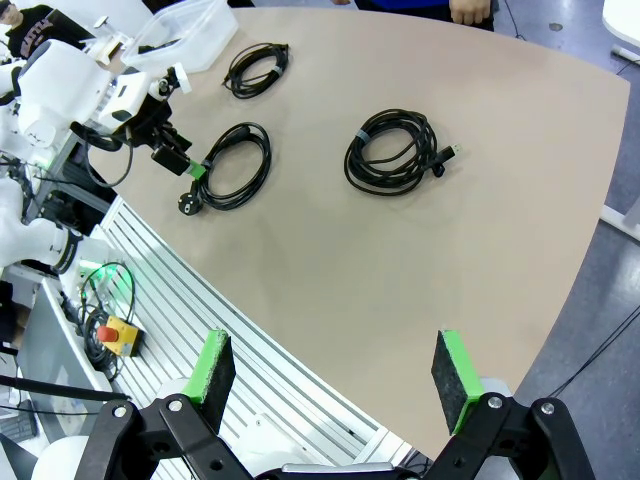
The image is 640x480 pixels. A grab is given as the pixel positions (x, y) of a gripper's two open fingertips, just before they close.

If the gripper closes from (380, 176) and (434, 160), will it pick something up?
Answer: No

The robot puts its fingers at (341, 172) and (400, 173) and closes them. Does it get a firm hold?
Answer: No

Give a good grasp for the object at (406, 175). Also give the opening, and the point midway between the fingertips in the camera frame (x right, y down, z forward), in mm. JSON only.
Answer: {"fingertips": [[401, 145], [413, 193]], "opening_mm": 78, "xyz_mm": [116, -106, 470]}

